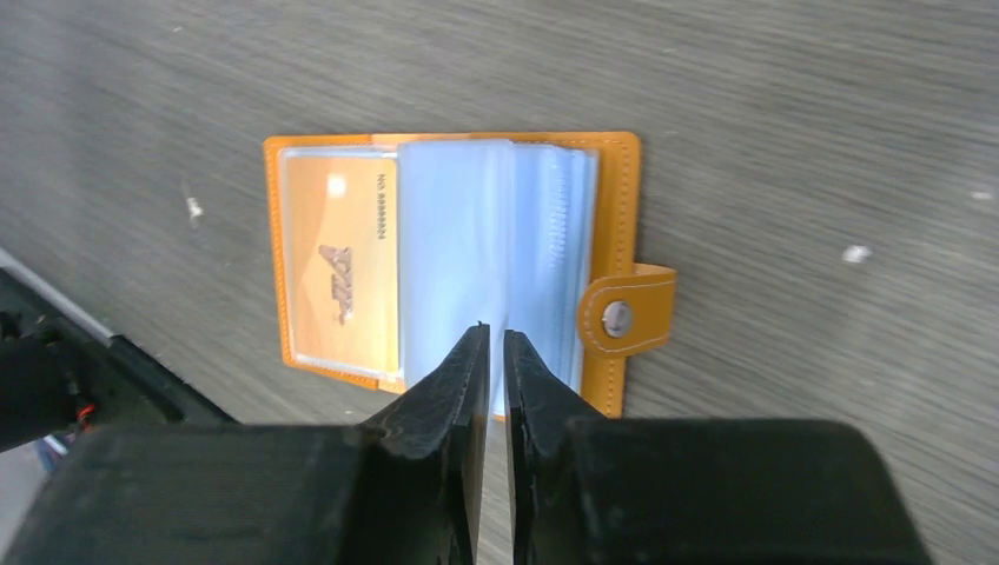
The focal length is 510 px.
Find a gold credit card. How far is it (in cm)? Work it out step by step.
Position in the image: (338, 185)
Edge pixels: (338, 149), (341, 369)
Apparent size = √((341 − 338)² + (369 − 149)²) = 220 px
Physical size ≈ 9.1 cm
Distance from the camera = focal length × physical size ÷ apparent size = 510 × 9.1 ÷ 220 = 21.1 cm
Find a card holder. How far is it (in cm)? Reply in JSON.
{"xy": [619, 281], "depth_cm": 14.5}
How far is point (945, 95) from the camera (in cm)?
12.4
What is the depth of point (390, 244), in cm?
19.3
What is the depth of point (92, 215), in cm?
29.3
